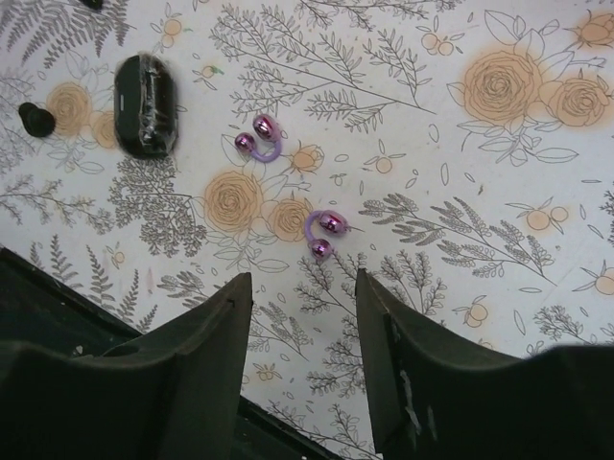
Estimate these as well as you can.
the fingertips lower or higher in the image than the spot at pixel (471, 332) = Higher
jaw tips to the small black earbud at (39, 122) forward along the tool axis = 14.8 centimeters
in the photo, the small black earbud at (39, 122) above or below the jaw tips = Above
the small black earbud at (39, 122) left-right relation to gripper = Left
